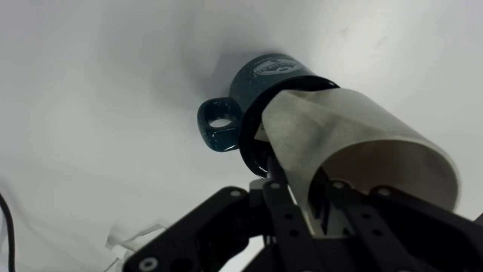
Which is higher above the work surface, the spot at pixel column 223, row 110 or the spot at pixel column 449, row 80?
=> the spot at pixel column 223, row 110
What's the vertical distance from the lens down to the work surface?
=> ~11.1 in
